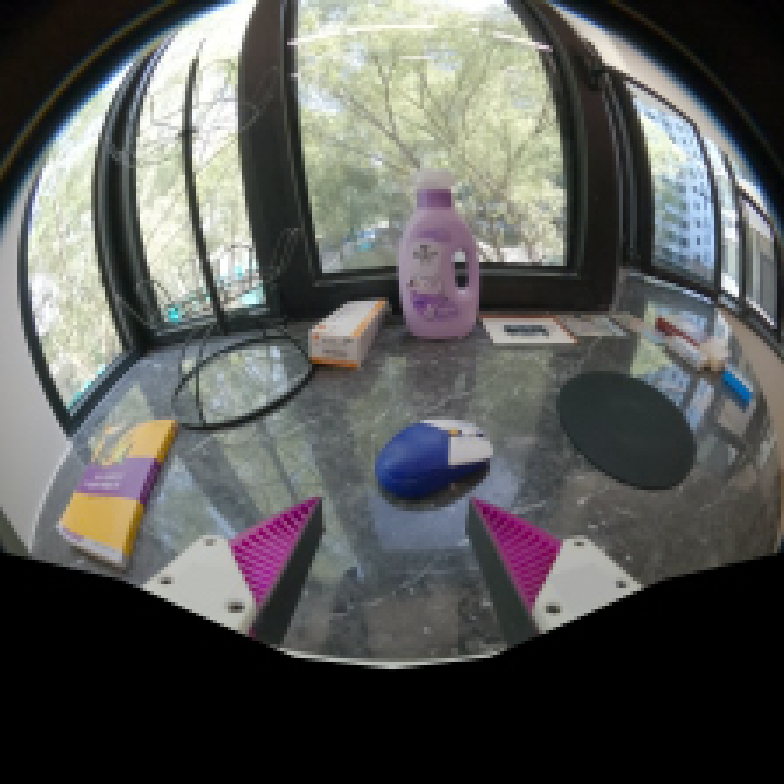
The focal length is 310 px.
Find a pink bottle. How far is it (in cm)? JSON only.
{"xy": [435, 306], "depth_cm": 45.4}
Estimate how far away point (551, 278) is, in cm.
52.4
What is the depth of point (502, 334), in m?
0.489
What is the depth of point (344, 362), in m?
0.431
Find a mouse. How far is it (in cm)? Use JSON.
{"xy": [428, 456], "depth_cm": 24.0}
